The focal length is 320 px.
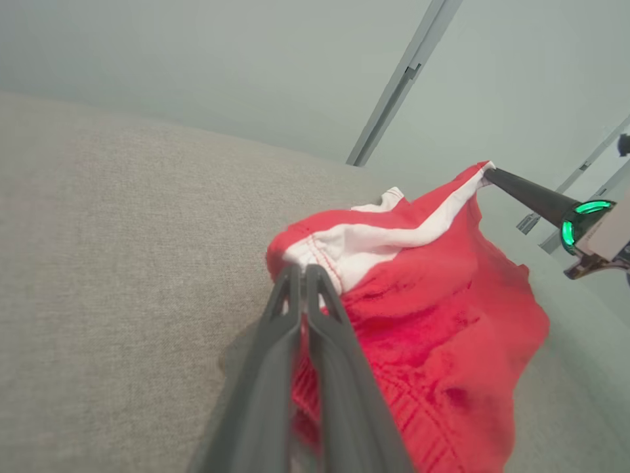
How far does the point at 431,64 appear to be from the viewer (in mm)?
704

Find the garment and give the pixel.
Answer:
(433, 316)

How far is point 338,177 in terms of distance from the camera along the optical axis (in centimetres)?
36.8

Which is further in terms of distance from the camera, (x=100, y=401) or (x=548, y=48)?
(x=548, y=48)

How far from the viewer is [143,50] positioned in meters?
0.485

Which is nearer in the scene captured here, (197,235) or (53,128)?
(197,235)

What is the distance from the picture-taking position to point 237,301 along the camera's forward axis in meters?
0.164

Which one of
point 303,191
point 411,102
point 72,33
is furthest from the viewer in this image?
point 411,102

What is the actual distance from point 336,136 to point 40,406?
0.706 metres

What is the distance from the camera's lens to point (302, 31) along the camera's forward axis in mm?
560

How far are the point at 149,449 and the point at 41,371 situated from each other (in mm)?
46

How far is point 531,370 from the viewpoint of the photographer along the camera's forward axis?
0.236 meters

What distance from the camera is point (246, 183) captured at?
10.29 inches

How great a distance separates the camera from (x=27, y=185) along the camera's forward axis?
16.3 cm

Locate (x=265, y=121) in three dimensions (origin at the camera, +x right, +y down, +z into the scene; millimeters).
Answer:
(-97, -224, 641)

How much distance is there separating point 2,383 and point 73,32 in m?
0.528

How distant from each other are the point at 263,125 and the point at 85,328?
0.581 m

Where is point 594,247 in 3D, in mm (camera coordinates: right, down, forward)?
(188, 8, 215)
